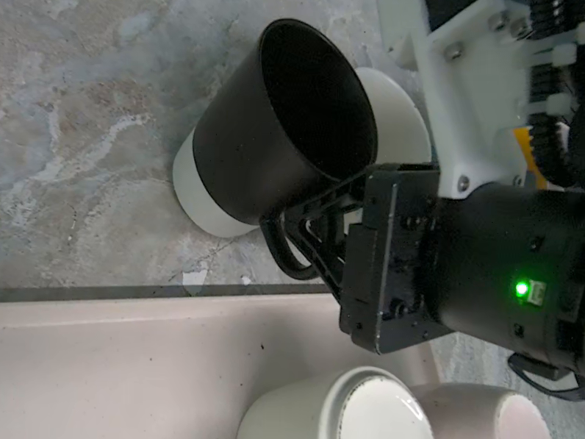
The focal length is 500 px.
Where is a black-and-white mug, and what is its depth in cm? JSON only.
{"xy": [267, 137], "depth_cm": 24.5}
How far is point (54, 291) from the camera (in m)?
0.269
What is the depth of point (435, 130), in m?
0.186
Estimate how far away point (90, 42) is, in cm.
33.0
